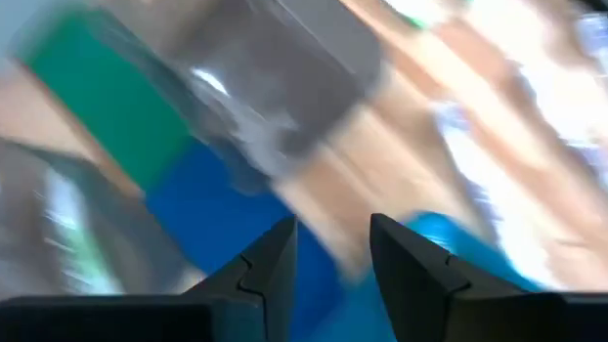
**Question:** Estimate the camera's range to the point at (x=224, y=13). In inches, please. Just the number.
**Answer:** 12.0

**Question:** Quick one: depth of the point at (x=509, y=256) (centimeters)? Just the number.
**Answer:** 26.3

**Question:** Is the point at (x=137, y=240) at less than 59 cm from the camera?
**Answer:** Yes

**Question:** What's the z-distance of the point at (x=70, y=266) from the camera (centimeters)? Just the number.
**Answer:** 31.5

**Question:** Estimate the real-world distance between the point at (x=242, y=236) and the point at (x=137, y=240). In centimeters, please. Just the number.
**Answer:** 10.7

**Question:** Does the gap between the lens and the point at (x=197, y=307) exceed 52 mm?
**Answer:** No

